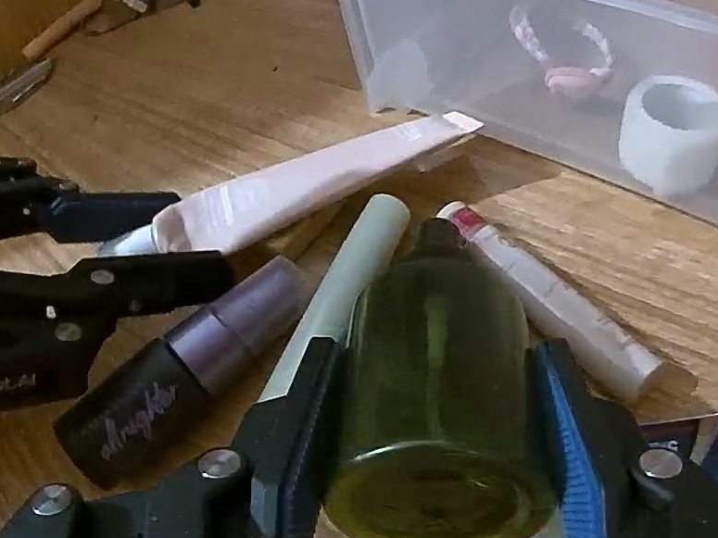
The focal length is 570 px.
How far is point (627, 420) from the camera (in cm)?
8.8
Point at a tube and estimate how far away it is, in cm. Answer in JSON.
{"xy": [240, 212], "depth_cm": 18.9}
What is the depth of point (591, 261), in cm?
17.9
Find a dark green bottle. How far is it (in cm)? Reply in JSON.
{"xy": [441, 475], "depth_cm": 8.6}
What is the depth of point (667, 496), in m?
0.068
